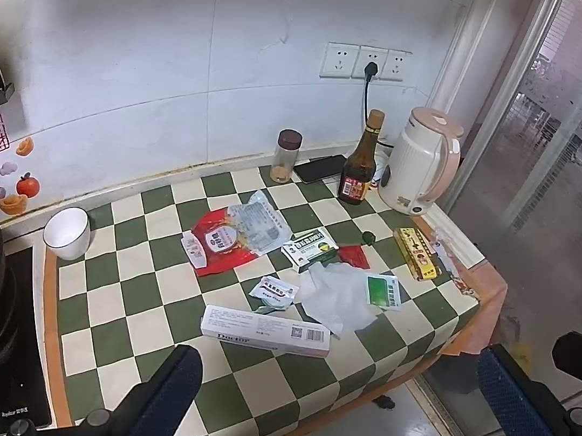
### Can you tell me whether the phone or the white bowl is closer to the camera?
The white bowl.

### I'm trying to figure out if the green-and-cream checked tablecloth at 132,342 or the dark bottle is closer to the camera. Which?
The green-and-cream checked tablecloth.

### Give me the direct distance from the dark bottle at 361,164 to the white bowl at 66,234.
~662mm.

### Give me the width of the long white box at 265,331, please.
~55mm.

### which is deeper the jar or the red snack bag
The jar.

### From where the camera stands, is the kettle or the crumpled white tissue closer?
The crumpled white tissue.

